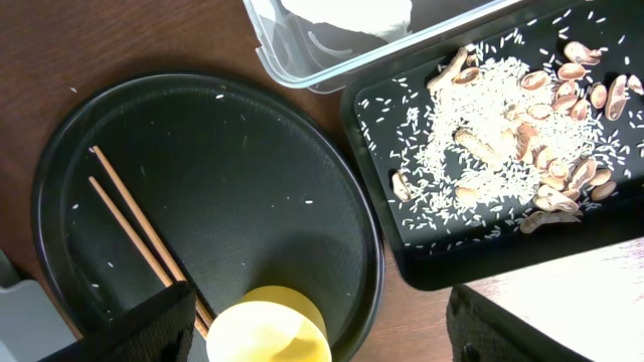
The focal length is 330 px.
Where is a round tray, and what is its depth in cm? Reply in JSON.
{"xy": [253, 151], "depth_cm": 30.1}
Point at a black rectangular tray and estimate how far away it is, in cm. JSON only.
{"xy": [403, 241], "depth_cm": 30.7}
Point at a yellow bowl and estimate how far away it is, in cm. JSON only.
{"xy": [267, 327], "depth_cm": 35.0}
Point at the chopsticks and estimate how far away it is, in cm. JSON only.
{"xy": [145, 224], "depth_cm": 33.7}
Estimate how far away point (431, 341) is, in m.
0.334
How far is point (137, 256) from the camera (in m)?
0.352
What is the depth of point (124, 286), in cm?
36.5
